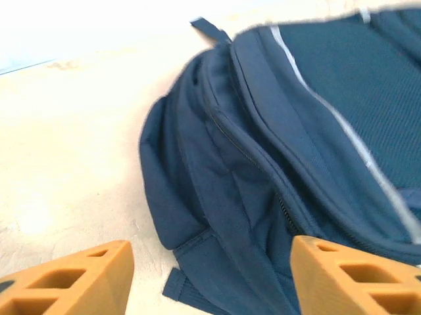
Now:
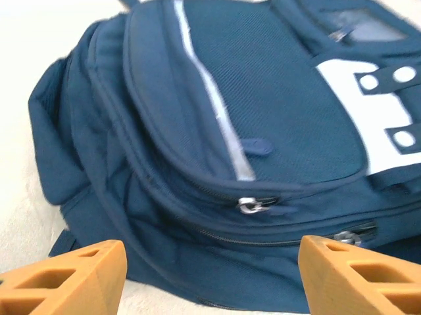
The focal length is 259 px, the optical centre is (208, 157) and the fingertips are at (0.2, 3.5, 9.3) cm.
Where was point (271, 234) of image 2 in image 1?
out of view
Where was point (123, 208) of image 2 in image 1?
[269, 262]
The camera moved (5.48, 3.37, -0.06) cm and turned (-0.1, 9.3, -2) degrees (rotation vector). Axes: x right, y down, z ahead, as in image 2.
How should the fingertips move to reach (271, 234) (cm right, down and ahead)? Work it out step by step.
Match in image 1: out of view, so can't triangulate
Depth ~ 14.7 cm
Right of the camera = (x - centre x) * depth / focal length = (271 - 208) * 14.7 / 259 = 3.6 cm
Down from the camera = (y - centre y) * depth / focal length = (234 - 157) * 14.7 / 259 = 4.4 cm
From the fingertips = (right, down, depth) - fingertips = (3.6, 4.4, 14.7) - (0.2, 3.5, 9.3) = (3.4, 0.9, 5.4) cm
Would closing now pinch that exact spot? no
